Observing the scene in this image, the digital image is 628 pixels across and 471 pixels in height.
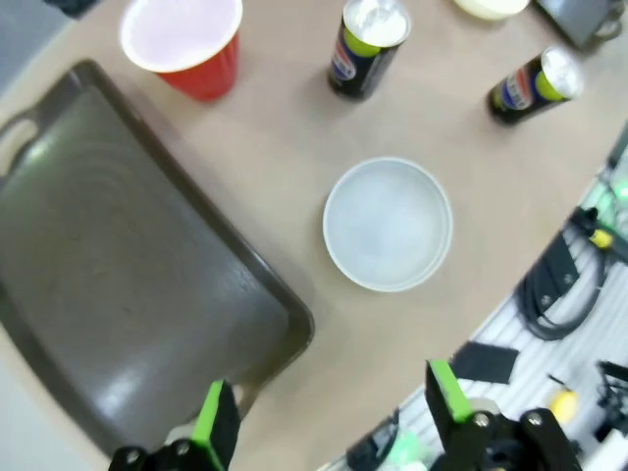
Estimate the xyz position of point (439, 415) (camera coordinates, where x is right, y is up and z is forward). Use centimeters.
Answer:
(4.5, -5.8, 10.4)

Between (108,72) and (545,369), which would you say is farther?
(545,369)

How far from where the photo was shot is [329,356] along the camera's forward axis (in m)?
0.34

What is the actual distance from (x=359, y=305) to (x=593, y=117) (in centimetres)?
45.0

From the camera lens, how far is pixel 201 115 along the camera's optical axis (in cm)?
31.1

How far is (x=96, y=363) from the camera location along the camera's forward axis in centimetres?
29.6

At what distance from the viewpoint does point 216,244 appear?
309 mm

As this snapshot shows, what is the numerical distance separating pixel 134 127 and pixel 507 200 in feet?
1.32

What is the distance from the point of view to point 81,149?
0.28 m

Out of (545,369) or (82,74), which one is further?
(545,369)

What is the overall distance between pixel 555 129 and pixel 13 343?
2.315ft

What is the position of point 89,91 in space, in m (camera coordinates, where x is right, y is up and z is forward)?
(-0.212, 0.148, 0.281)

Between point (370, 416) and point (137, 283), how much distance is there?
27.1cm

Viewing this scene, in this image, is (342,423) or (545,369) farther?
(545,369)

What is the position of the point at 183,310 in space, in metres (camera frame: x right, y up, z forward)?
(-0.110, -0.060, 0.303)

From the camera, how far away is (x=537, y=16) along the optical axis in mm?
368

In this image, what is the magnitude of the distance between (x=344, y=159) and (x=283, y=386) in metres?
0.23

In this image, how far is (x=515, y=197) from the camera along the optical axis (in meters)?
0.37

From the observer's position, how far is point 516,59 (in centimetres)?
36.0

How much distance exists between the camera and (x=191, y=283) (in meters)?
0.30

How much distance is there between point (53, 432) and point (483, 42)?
698 mm
